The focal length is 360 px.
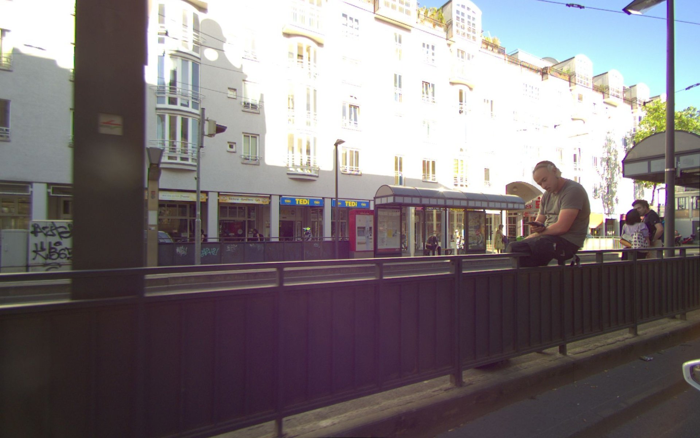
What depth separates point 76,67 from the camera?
5.58 ft

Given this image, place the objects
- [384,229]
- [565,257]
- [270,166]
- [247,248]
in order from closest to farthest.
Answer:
1. [565,257]
2. [247,248]
3. [384,229]
4. [270,166]

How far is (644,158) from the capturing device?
21.9 ft

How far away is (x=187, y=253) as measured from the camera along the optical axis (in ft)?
36.6

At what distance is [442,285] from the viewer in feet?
31.0

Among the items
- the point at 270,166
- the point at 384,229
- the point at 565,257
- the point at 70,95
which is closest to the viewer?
the point at 70,95

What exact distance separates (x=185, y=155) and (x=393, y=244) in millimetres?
10980

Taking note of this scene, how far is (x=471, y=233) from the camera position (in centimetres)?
1746

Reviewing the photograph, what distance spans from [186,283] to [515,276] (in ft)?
27.2

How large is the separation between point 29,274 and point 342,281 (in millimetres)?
7927

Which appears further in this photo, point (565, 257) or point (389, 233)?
point (389, 233)

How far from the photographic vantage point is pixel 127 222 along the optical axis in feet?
5.81

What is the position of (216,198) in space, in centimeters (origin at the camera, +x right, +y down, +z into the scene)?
(-806, -132, 2124)

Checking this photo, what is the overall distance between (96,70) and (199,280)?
852 centimetres

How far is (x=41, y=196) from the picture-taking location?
14.9 meters

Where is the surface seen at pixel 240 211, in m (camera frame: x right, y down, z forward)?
(-7.93, -0.73, 25.49)

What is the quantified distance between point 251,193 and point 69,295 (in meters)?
11.9

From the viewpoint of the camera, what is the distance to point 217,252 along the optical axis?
11642mm

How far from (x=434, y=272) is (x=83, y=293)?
33.3 ft

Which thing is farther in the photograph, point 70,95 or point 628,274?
point 628,274

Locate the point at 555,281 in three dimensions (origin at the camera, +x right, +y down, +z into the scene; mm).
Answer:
(1938, 555, 3440)

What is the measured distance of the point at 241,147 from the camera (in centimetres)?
1941
